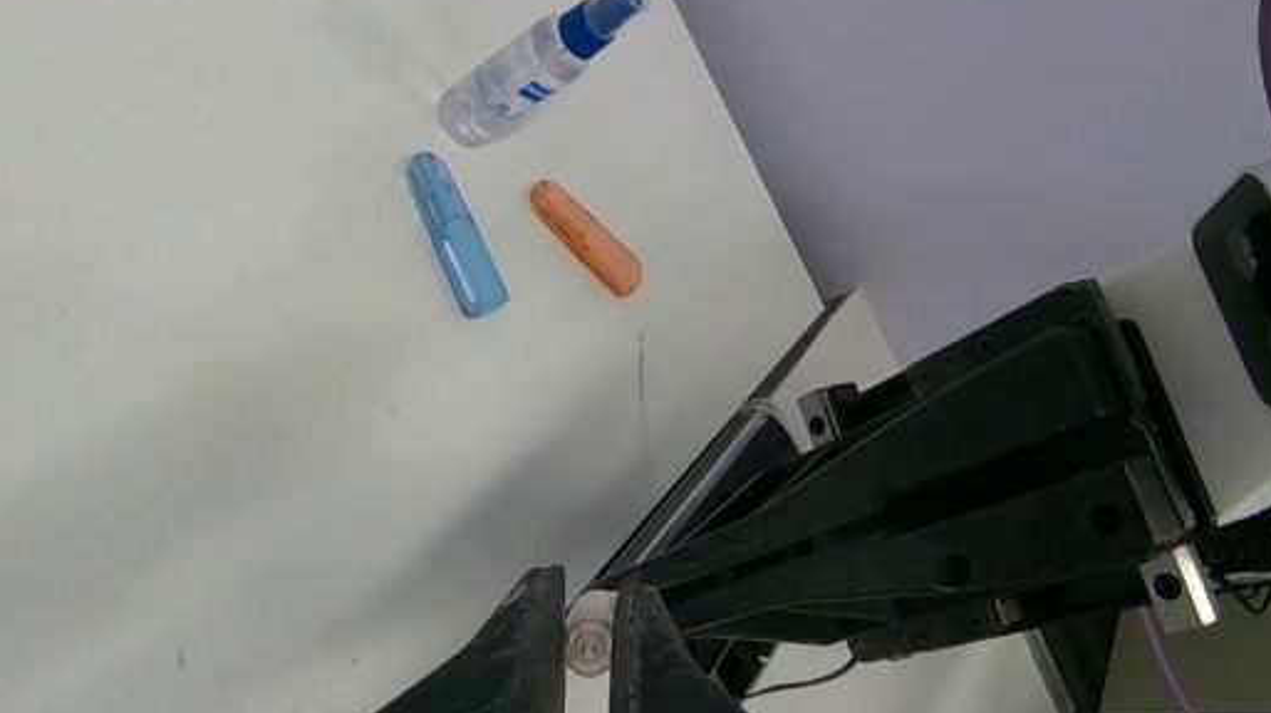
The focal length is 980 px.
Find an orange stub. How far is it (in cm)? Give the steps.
Position in the image: (585, 236)
Endpoints: (533, 184), (639, 289)
Apparent size = √((639 - 533)² + (289 - 184)²) = 149 px
Physical size ≈ 8.6 cm
Distance from the camera = focal length × physical size / apparent size = 980 × 8.6 / 149 = 56.6 cm
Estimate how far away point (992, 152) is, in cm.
68.0
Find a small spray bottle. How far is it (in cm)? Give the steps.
Position in the image: (538, 68)
Endpoints: (523, 33), (563, 87)
Apparent size = √((563 - 523)² + (87 - 33)²) = 67 px
Physical size ≈ 3.0 cm
Distance from the camera = focal length × physical size / apparent size = 980 × 3.0 / 67 = 43.9 cm
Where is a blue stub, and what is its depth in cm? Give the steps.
Position in the image: (457, 233)
Endpoints: (417, 153), (489, 314)
Apparent size = √((489 - 417)² + (314 - 153)²) = 176 px
Physical size ≈ 8.6 cm
Distance from the camera = focal length × physical size / apparent size = 980 × 8.6 / 176 = 47.9 cm
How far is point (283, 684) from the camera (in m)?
0.39
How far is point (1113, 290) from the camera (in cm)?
21.4
